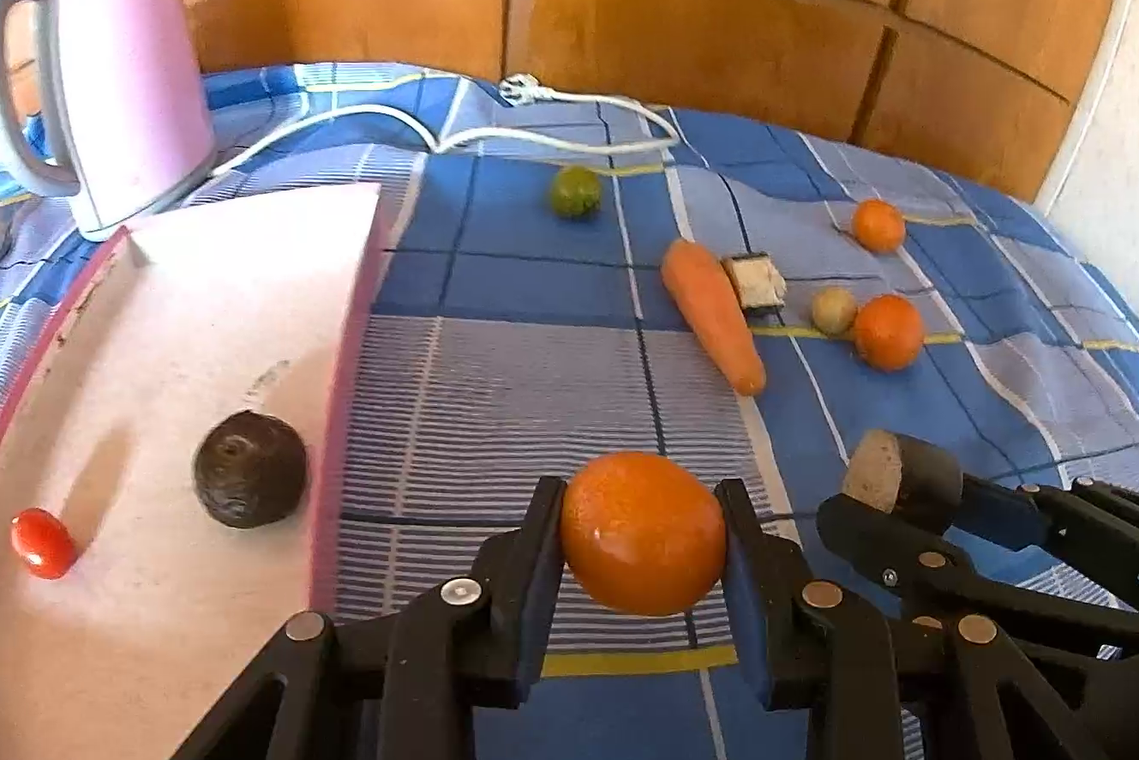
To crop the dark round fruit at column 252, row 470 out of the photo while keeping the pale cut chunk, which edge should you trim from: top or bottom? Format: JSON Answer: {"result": "bottom"}
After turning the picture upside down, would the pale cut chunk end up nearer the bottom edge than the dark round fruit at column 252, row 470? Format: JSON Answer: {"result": "yes"}
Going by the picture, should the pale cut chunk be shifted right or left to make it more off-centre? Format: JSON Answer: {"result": "right"}
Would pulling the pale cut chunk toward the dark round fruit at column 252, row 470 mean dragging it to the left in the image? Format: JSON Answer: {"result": "yes"}
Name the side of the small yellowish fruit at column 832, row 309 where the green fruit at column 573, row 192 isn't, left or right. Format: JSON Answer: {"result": "right"}
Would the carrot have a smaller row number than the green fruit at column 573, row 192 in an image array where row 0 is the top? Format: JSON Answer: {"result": "no"}
